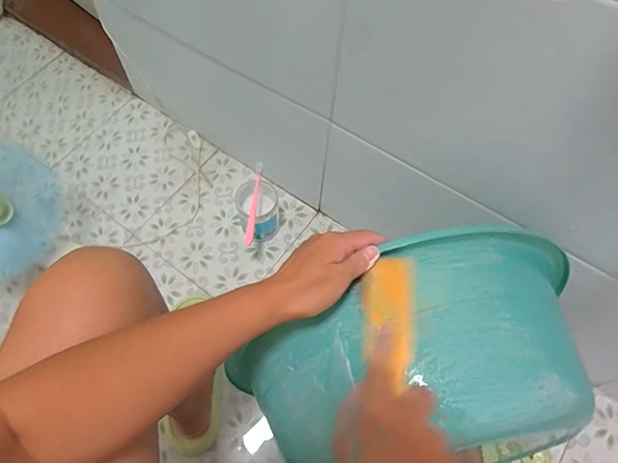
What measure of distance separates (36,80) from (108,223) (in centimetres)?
52.4

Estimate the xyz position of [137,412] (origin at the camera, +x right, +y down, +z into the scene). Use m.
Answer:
(-0.124, 0.132, 0.287)

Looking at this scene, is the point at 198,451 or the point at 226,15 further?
the point at 226,15

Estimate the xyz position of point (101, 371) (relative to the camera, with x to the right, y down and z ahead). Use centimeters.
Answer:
(-14.6, 9.9, 27.6)

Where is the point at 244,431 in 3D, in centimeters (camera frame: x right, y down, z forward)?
(-11.9, 36.6, 74.1)

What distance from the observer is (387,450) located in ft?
0.906

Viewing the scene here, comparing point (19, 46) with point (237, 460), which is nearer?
point (237, 460)

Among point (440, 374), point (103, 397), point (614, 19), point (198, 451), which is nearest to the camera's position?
point (103, 397)

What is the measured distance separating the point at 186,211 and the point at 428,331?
2.224 ft

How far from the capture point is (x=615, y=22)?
0.413m

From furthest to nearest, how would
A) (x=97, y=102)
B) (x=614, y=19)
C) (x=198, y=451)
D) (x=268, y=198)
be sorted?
(x=97, y=102) → (x=268, y=198) → (x=198, y=451) → (x=614, y=19)

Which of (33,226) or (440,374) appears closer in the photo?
(440,374)

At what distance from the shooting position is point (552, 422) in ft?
1.271

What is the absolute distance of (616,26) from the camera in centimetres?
41.4

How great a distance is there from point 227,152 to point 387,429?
0.824 metres

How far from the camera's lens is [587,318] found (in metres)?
0.744

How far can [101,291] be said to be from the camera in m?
0.334

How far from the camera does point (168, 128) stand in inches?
39.70

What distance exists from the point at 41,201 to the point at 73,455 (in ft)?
2.773

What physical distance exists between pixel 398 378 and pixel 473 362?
0.086 metres

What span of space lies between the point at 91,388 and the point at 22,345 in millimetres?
102

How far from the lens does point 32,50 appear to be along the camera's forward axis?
43.28 inches

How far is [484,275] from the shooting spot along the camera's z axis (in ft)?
1.387
